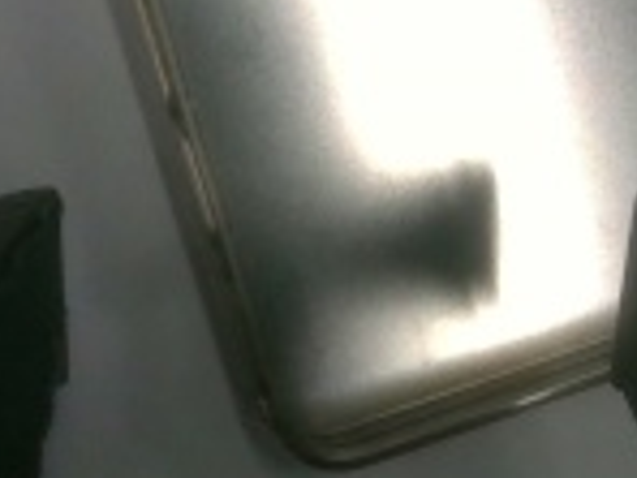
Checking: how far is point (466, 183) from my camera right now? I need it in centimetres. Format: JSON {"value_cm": 12.7}
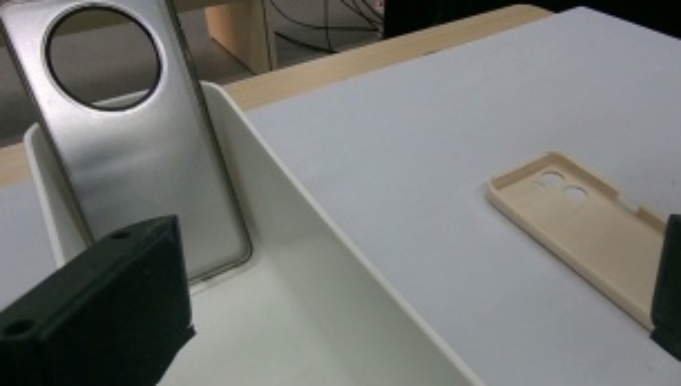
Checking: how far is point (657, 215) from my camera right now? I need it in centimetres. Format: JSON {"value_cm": 31.4}
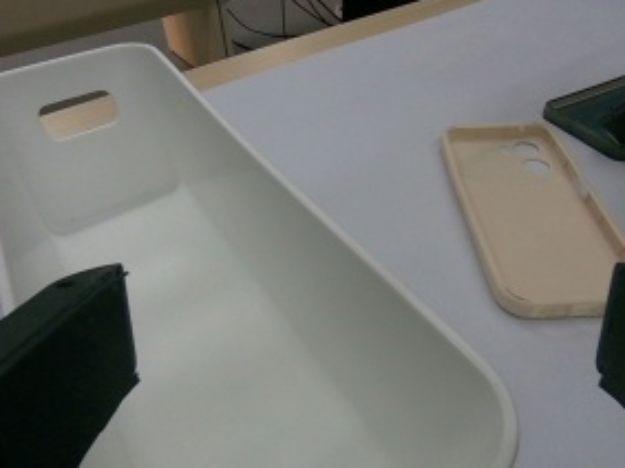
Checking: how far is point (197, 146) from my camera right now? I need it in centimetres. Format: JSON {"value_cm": 25.4}
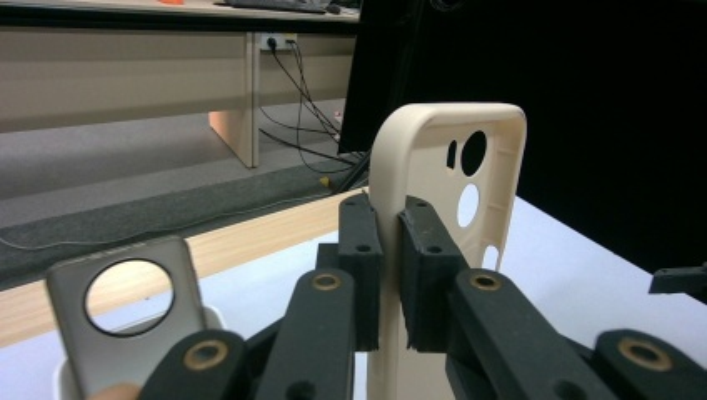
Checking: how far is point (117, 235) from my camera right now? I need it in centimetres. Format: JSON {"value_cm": 134.5}
